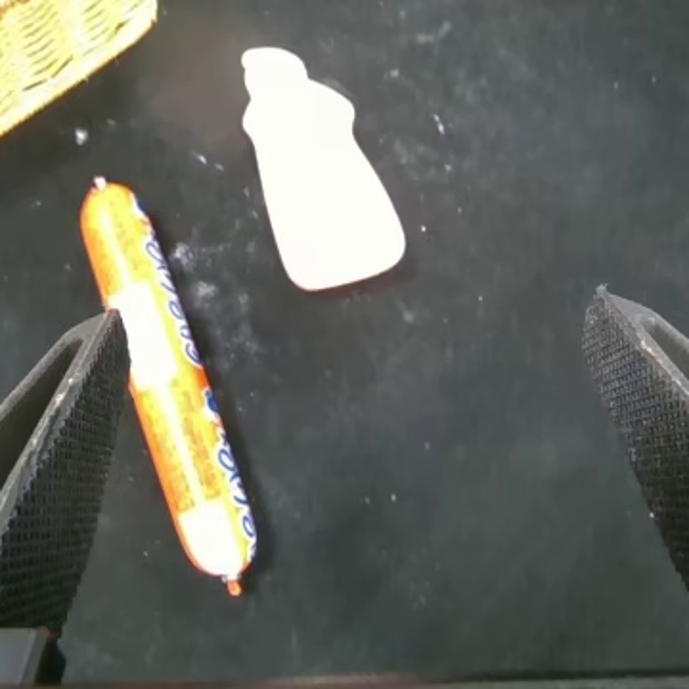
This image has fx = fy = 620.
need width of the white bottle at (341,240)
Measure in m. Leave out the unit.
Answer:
0.045
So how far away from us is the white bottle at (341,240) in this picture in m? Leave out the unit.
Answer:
0.264
